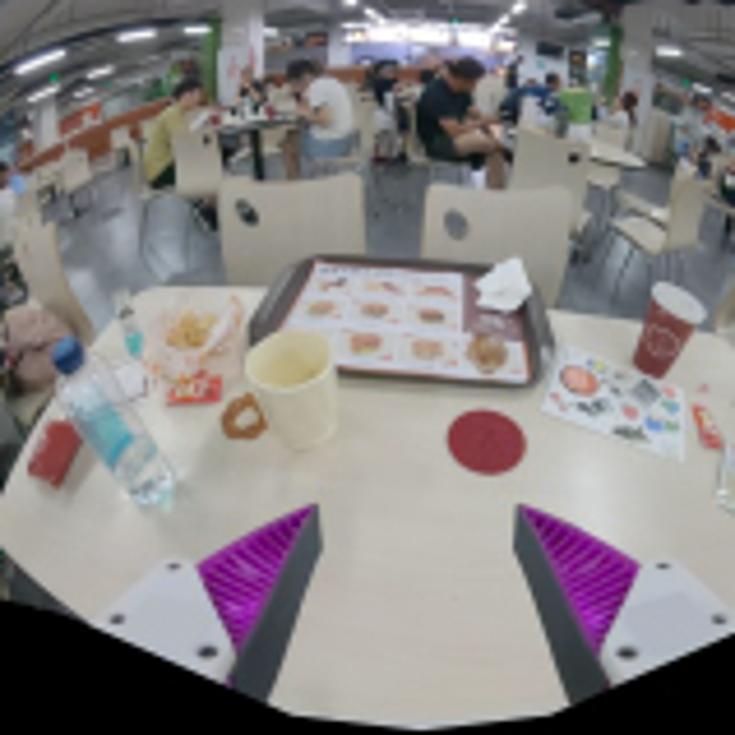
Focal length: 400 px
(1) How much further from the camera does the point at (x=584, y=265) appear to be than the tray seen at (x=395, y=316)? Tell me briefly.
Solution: Roughly 5.9 feet.
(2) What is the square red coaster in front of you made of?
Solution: The red coaster is round rather than square, and I can't say for certain what it's made of.
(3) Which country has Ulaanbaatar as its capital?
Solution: Mongolia
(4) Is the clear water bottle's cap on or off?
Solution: It's on.
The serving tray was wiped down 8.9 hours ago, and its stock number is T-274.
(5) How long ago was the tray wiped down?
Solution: 8.9 hours ago
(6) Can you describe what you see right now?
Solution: My two purple-ribbed gripper fingers are over a pale table holding a food tray, a water bottle, cups, fries and a red coaster, with people sitting at tables in a busy dining area behind.
